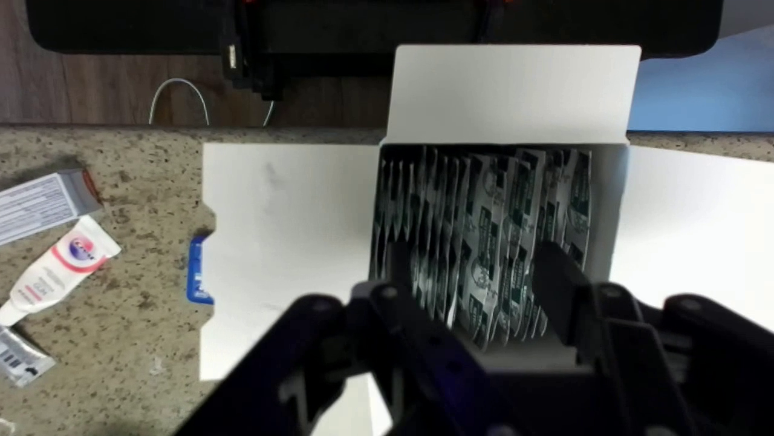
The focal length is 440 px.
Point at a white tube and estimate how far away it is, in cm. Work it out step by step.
Position in the image: (84, 249)
Opposite edges: (36, 260), (67, 294)
Size in the image = √((67 − 36)² + (294 − 260)²) = 46 px
Real size ≈ 3.3 cm
Depth = focal length × real size / size in the image = 440 × 3.3 / 46 = 31.6 cm
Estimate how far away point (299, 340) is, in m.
0.103
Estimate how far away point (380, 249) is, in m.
0.209
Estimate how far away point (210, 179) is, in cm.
15.6
